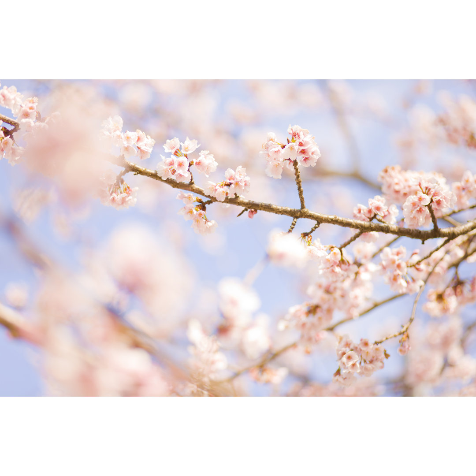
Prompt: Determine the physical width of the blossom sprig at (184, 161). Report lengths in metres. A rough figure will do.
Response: 0.07 metres

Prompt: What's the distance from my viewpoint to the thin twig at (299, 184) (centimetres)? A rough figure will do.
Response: 50 centimetres

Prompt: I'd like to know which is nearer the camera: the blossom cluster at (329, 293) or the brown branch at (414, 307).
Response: the brown branch

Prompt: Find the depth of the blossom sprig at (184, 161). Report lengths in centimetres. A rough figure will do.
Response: 51 centimetres

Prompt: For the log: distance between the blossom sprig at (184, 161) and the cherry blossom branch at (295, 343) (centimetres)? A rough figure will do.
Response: 37 centimetres

